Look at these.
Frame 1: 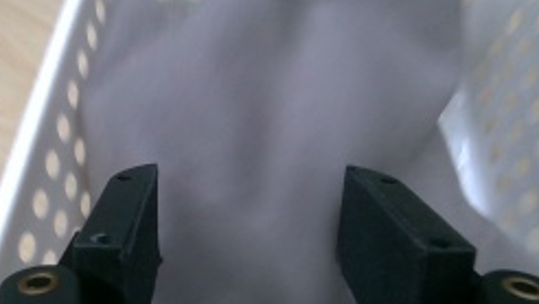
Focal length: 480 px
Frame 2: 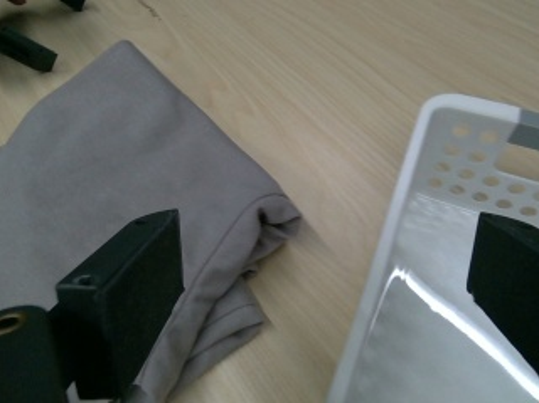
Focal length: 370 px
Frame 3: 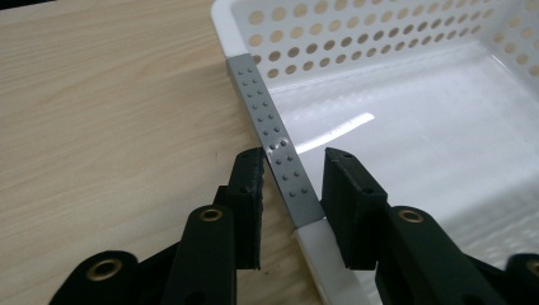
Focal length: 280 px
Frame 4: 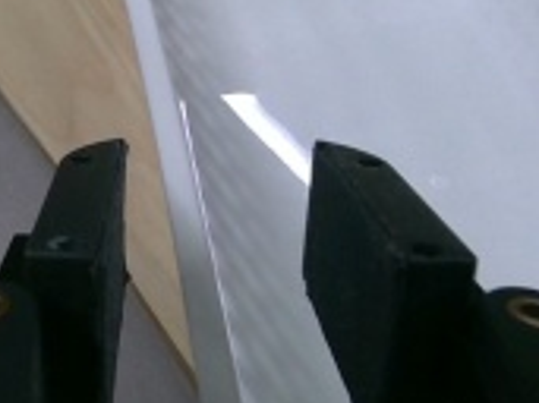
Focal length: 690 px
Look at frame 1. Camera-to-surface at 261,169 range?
164 mm
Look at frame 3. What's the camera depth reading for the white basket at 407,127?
210 mm
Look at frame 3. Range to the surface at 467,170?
196 mm
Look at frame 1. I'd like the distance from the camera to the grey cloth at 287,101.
172 mm
